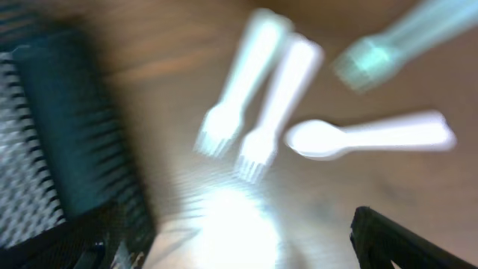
I need the distance from the fingertips to the spoon at pixel <417, 131>. [centimeters] -> ~24.7 cm
Forward distance along the approach axis, fingertips to the white handle at pixel <301, 62>, in centimeters? -> ~18.4 cm
Relative to my gripper, is the white handle at pixel <301, 62> on the left or the right? -> right
Does pointing the jaws straight at the white handle at pixel <301, 62> require an upward or a downward shift in the gripper camera image? -> up
